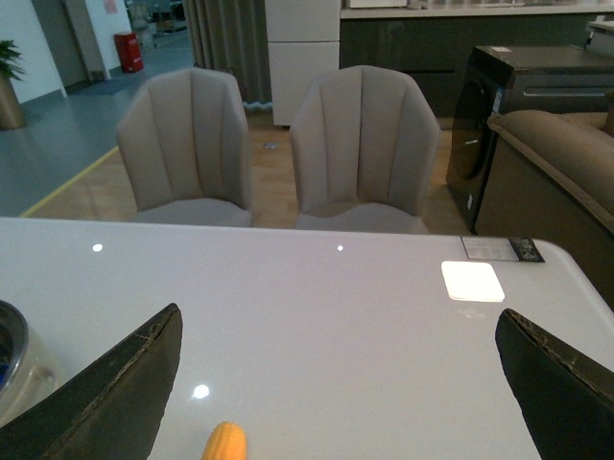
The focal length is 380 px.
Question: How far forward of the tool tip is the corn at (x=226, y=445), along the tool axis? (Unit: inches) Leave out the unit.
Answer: 5.6

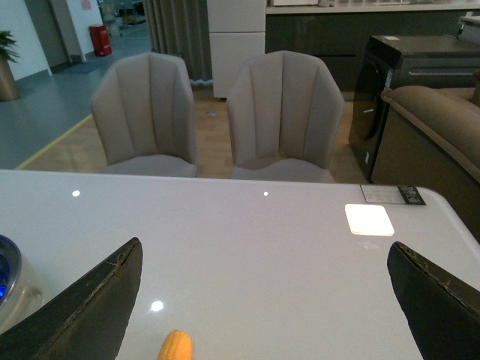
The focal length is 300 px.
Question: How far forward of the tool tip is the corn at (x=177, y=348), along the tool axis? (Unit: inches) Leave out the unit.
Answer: 5.6

